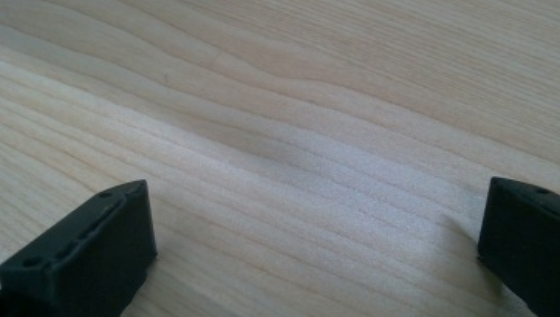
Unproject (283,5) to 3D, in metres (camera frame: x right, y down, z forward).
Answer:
(0.002, -0.065, 0.144)

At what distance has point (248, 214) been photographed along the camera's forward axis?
0.10 m

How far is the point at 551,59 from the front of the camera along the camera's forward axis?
0.13m

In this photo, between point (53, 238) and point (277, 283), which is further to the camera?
point (277, 283)

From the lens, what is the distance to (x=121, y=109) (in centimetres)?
12.0

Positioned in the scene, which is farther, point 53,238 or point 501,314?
point 501,314

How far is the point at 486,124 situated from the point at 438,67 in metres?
0.03

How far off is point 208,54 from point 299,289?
9.2 centimetres

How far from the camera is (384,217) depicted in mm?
100

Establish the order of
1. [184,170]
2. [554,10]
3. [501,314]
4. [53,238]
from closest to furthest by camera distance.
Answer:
[53,238], [501,314], [184,170], [554,10]

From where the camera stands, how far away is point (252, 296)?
0.09 meters

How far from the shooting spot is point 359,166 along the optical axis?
0.11 meters

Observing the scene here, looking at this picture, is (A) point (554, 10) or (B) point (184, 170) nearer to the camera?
(B) point (184, 170)

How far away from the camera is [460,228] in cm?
9.8

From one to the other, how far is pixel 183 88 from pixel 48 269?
0.08 metres

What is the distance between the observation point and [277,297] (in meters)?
0.09

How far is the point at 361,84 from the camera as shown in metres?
0.12

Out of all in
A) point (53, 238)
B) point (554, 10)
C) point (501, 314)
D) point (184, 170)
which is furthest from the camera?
point (554, 10)

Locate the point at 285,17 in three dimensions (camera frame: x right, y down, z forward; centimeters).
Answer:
(0.2, -5.8, 14.0)

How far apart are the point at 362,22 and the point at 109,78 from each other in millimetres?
102

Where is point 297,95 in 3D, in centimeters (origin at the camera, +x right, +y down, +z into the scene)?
(0.6, -2.3, 12.1)

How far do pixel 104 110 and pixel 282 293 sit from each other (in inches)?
3.44
